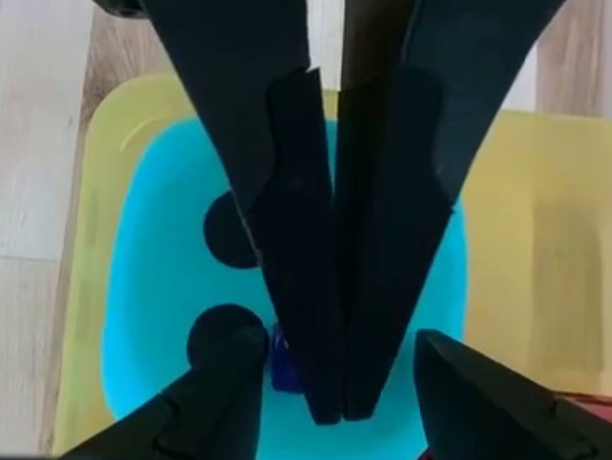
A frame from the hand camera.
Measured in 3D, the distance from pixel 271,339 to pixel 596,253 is 6.1 in.
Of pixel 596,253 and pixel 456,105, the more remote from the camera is pixel 596,253.
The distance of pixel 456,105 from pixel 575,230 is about 6.7 in.
